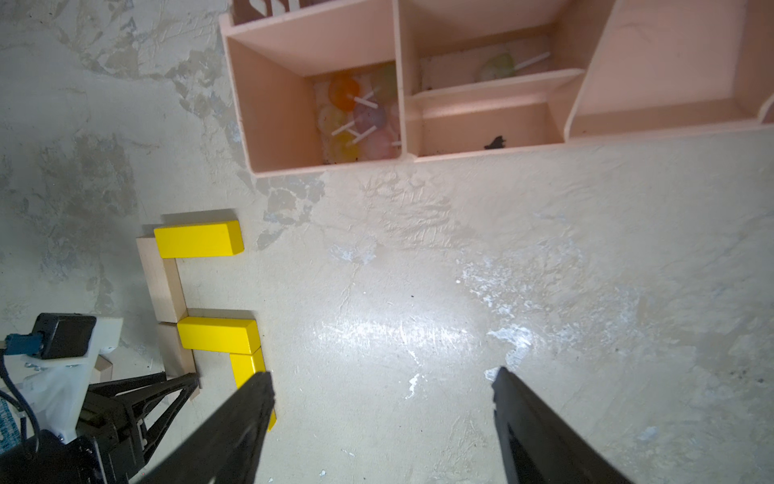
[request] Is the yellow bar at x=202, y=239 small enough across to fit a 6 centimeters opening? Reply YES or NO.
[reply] YES
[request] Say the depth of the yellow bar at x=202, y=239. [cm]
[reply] 26.3 centimeters
